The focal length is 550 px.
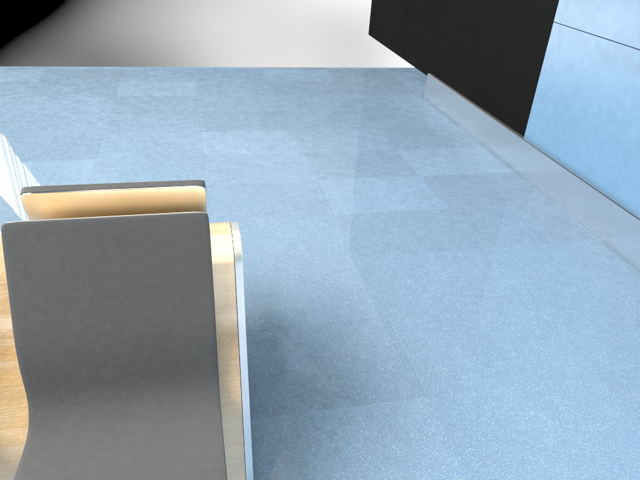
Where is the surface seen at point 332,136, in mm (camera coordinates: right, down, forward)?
(104, -842, 4511)

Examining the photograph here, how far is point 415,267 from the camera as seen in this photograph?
290 cm

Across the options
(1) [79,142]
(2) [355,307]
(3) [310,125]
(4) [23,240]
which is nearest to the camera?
(4) [23,240]

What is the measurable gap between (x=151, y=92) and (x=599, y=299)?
4.26m

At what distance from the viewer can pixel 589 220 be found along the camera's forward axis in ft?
11.1

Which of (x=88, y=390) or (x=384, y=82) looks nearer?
(x=88, y=390)

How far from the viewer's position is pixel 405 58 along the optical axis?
22.9 ft

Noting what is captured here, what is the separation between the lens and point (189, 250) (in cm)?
143

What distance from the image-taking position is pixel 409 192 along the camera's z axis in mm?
3689

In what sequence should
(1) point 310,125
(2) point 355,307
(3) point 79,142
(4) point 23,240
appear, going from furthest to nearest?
(1) point 310,125
(3) point 79,142
(2) point 355,307
(4) point 23,240

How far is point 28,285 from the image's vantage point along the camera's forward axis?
53.5 inches

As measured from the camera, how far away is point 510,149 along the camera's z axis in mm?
4155

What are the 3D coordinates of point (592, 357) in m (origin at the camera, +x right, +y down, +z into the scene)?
(1.17, 0.50, 2.38)

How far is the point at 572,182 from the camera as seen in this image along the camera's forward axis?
350 cm

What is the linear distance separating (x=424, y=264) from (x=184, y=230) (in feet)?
5.79

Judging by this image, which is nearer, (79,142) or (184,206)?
(184,206)

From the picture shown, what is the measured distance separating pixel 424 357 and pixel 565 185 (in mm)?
1888

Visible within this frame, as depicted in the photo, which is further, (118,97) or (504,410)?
(118,97)

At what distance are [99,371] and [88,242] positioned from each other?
1.14 ft

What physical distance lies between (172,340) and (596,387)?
1.71 m

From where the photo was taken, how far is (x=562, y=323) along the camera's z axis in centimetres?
257

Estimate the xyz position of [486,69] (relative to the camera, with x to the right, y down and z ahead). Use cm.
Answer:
(154, -157, 512)

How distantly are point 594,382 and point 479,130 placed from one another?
9.09ft
